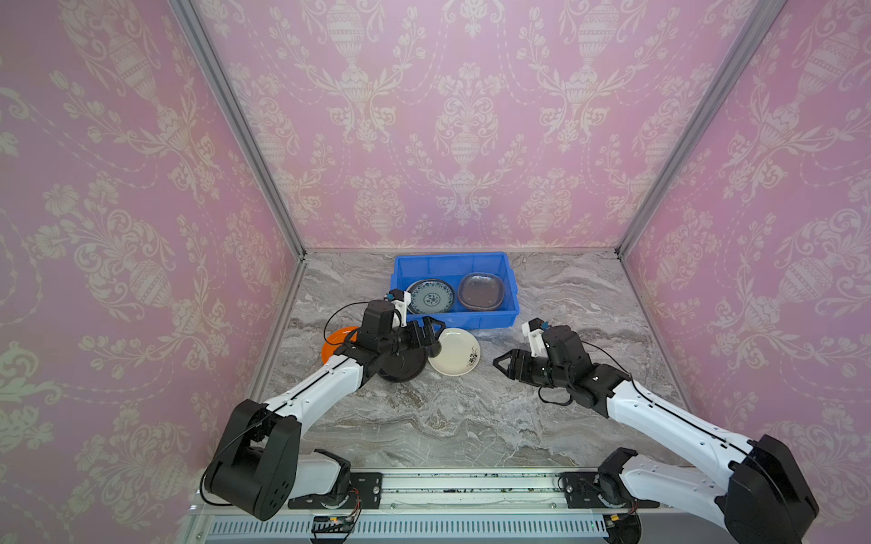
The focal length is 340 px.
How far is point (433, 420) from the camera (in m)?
0.859
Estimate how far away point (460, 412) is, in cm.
86.9
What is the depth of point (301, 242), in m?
1.252
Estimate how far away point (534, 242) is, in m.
1.248
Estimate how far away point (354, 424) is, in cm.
85.2
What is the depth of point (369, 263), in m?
1.209
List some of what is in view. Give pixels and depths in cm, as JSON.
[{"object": "brownish glass plate", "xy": [480, 290], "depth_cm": 110.0}, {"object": "black round plate", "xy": [402, 364], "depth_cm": 77.0}]
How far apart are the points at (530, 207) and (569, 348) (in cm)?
63.3
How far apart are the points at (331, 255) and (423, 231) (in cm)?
34.6
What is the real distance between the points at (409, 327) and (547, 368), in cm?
31.1
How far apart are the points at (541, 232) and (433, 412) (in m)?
0.724
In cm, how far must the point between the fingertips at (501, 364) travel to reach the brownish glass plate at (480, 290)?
32.8
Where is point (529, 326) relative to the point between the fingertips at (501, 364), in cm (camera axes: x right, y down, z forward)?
5.9, -9.6, -3.6
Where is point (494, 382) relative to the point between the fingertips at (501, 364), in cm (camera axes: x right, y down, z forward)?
-0.3, 7.4, 9.6
